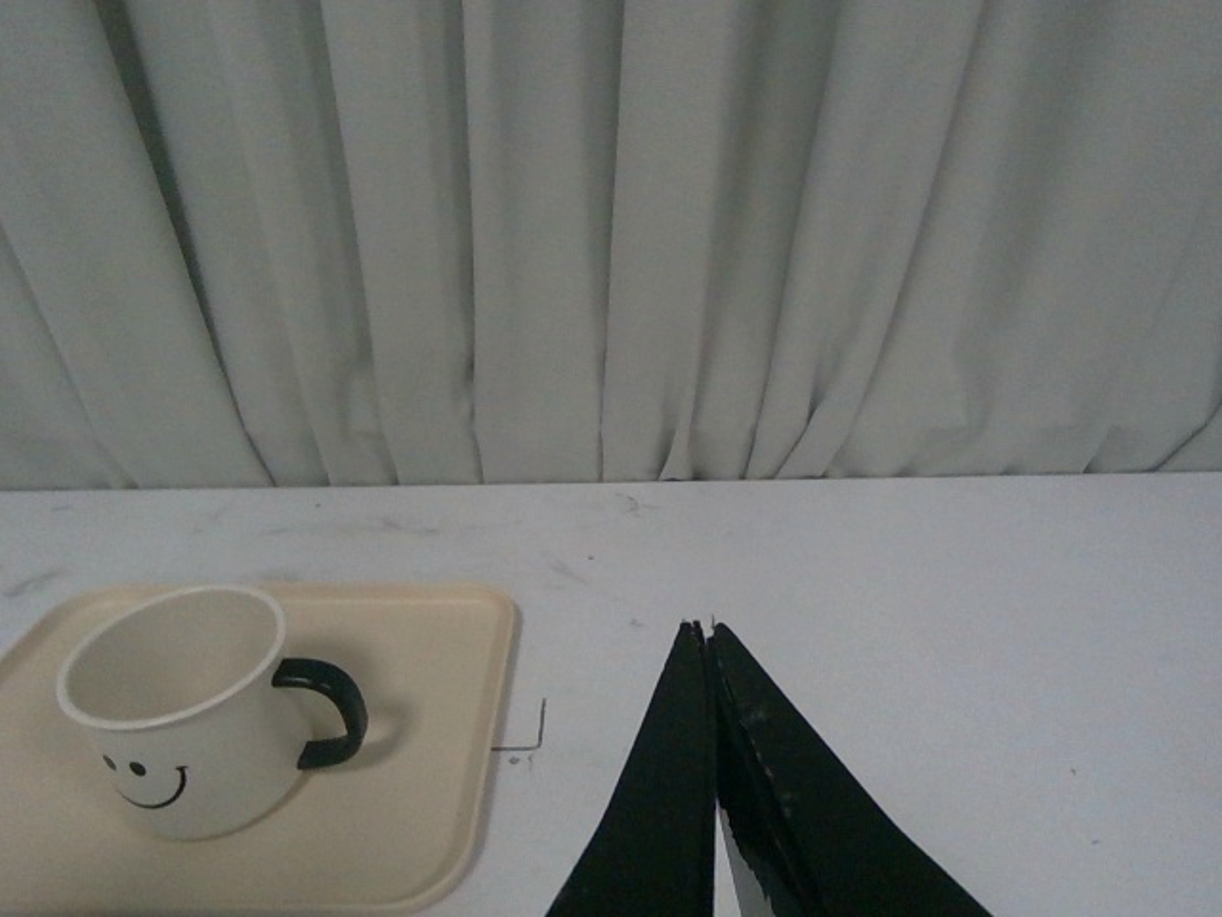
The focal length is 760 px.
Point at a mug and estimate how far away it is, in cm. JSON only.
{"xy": [193, 746], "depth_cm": 31.9}
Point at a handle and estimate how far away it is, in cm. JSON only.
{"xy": [319, 677], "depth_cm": 34.8}
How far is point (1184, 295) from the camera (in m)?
0.539
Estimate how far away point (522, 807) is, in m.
0.377
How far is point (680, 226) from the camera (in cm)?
49.4
